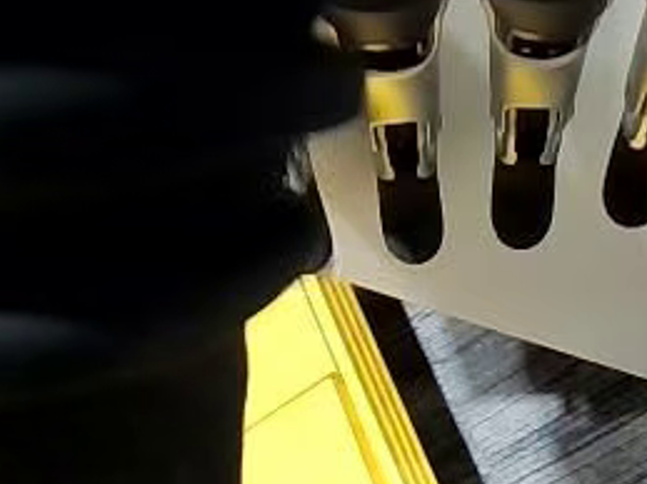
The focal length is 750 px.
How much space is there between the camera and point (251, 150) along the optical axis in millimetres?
58

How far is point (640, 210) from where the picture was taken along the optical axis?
14.1cm

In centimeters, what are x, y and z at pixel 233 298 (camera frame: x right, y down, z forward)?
(-0.7, 0.5, 6.1)

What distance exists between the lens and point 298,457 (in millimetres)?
470

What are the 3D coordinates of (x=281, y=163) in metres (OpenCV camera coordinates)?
(-0.003, -0.006, 0.062)

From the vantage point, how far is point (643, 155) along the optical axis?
0.424 ft

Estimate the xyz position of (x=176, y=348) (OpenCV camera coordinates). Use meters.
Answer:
(-0.011, 0.008, 0.060)

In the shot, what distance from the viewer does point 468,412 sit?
24.95 inches

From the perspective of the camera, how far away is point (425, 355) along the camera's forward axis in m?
0.67

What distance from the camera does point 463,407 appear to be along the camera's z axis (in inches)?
25.06

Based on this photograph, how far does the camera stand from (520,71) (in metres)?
0.12

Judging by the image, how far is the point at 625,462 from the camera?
1.769 ft
